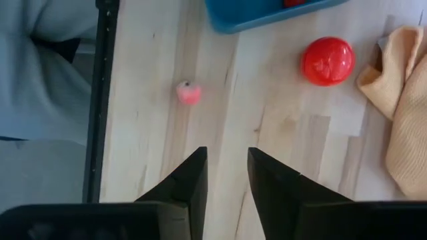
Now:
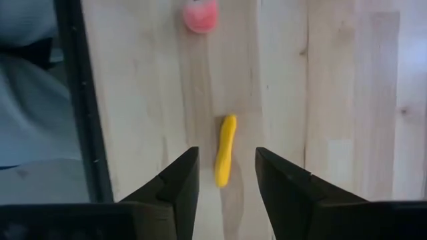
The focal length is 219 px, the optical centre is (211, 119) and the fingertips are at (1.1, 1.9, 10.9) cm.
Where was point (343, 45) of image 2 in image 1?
[287, 130]
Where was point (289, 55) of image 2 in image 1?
[246, 129]
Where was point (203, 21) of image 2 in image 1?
[188, 99]
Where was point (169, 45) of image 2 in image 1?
[164, 105]
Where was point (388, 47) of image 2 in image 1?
[318, 138]
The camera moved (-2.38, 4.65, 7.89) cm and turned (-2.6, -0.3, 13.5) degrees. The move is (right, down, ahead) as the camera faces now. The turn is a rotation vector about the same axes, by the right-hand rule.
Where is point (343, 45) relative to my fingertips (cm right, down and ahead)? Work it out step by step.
Match in image 1: (287, 130)
Lens distortion: small
Without the rotation = (287, 130) rotated by (2.6, 0.3, -13.5) degrees = (288, 102)
Disparity in y = 102 - 45 = 57 px
Pixels from centre = 102 - 119 = -17 px
Depth = (focal length · move down - pixels from centre · move ahead) / disparity = (219 · 4.65 - (-17) · 7.89) / 57 = (1018.35 - (-134.13)) / 57 = 1152.48 / 57 = 20.2 cm
Right of the camera ≈ 12.4 cm
Down from the camera ≈ -7.0 cm
From the fingertips = (right, down, depth) - fingertips = (12.4, -7.0, 20.2) - (1.1, 1.9, 10.9) = (11.3, -8.9, 9.3) cm
Is that point where the fingertips would close? no
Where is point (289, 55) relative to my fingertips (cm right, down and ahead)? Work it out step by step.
Match in image 1: (246, 129)
Lens distortion: small
Without the rotation = (246, 129) rotated by (2.6, 0.3, -13.5) degrees = (247, 111)
Disparity in y = 111 - 55 = 56 px
Pixels from centre = 111 - 119 = -8 px
Depth = (focal length · move down - pixels from centre · move ahead) / disparity = (219 · 4.65 - (-8) · 7.89) / 56 = (1018.35 - (-63.12)) / 56 = 1081.47 / 56 = 19.3 cm
Right of the camera ≈ 6.9 cm
Down from the camera ≈ -5.8 cm
From the fingertips = (right, down, depth) - fingertips = (6.9, -5.8, 19.3) - (1.1, 1.9, 10.9) = (5.8, -7.7, 8.4) cm
Is that point where the fingertips would close? no
